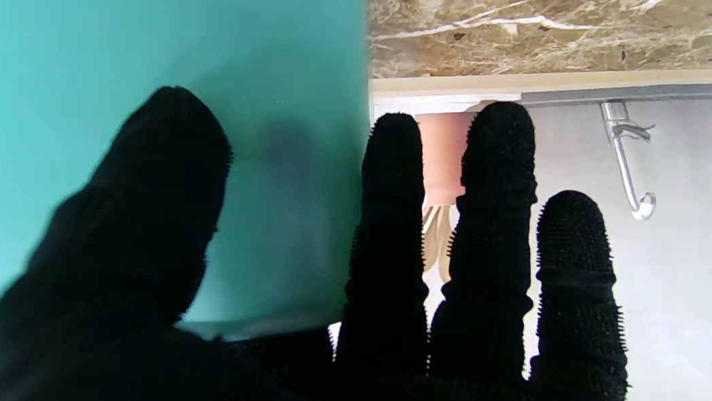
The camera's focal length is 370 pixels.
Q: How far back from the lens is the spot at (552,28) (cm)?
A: 25.4 cm.
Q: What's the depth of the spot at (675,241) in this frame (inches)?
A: 12.6 in.
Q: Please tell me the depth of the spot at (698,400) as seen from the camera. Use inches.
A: 11.4 in.
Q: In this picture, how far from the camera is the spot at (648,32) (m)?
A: 0.256 m.
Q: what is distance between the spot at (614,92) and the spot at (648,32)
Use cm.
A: 10.5 cm.
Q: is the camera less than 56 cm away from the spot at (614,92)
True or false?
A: True.
